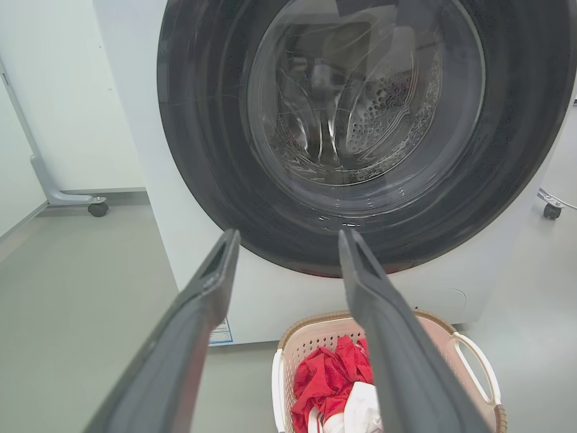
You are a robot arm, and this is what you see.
Input: Is it the spot at (39, 31) or the spot at (483, 99) that's closer to the camera?
Output: the spot at (483, 99)
Input: Is it the spot at (172, 159) or the spot at (332, 178) that's closer to the camera?
Output: the spot at (172, 159)
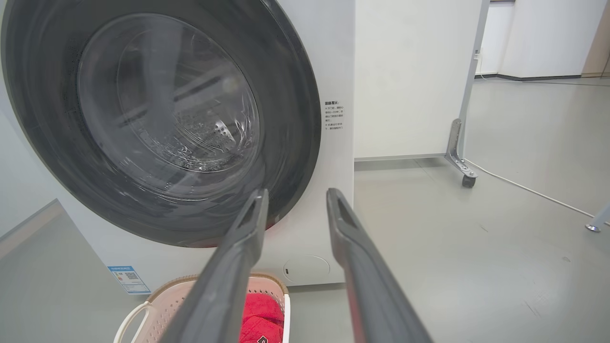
Input: Is it the spot at (456, 215) or the spot at (333, 105) that's closer to the camera?
Output: the spot at (333, 105)
Input: Is it the spot at (340, 156) or the spot at (315, 307) that's closer to the camera?
Output: the spot at (340, 156)
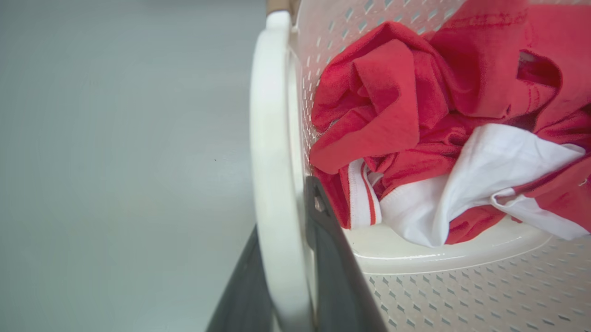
Input: Is it the spot at (80, 55) or the spot at (426, 160) that's closer to the camera?
Output: the spot at (426, 160)
